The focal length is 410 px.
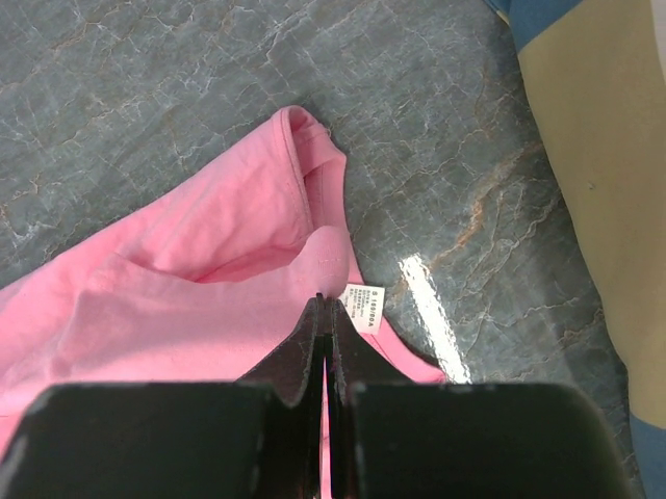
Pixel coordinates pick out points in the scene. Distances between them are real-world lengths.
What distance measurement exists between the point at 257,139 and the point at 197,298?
10.2cm

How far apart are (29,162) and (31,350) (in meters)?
0.130

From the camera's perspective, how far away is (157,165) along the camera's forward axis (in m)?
0.275

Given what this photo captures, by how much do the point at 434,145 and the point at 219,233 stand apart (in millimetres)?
145

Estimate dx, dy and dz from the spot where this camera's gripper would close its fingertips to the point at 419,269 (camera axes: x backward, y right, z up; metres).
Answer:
(-0.114, 0.059, 0.008)

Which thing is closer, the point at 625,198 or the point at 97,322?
the point at 625,198

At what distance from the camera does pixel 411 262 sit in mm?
263

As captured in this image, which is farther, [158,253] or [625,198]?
[158,253]

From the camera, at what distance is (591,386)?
25.7 centimetres

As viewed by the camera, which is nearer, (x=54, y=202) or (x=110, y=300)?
(x=110, y=300)

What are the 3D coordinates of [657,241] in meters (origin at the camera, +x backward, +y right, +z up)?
(-0.158, 0.128, 0.003)

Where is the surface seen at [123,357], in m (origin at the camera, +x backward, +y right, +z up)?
(-0.240, -0.124, -0.064)

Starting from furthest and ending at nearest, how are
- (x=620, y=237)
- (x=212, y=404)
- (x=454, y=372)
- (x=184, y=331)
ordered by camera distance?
(x=454, y=372)
(x=184, y=331)
(x=620, y=237)
(x=212, y=404)

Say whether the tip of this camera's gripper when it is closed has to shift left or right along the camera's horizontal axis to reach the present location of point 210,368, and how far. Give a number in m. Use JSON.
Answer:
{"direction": "left", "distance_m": 0.066}

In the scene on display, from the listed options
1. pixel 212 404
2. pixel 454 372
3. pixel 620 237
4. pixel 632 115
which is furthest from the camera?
pixel 454 372

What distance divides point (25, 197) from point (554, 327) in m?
0.370

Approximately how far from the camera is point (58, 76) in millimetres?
277

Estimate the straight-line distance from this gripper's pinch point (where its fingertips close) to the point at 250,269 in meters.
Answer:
0.117

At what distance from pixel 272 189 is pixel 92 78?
6.14 inches

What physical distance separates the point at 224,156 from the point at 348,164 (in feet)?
0.255

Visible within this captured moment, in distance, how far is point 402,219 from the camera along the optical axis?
26.2cm

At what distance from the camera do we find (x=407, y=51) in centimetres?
25.4

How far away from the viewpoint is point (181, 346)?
0.236 m

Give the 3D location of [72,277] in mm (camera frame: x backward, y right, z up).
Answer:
(-262, -168, -17)

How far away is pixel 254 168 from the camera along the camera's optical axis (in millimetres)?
238

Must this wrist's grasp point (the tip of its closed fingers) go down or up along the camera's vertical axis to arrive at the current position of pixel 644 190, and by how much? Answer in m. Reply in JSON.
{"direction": "up", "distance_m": 0.045}

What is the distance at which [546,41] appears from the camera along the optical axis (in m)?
0.198
